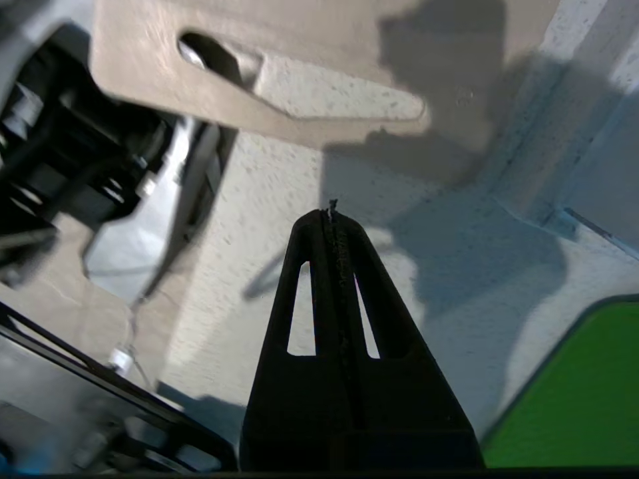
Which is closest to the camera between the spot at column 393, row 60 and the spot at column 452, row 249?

I'd say the spot at column 393, row 60.

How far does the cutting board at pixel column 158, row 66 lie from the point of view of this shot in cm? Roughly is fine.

Maybe 24 centimeters.

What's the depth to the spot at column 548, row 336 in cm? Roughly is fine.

Maybe 34 centimeters.

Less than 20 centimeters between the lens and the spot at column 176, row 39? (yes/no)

no

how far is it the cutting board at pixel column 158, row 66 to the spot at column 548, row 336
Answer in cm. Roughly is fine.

Straight line: 34 centimeters.

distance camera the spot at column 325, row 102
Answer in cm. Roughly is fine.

Depth: 26 centimeters.

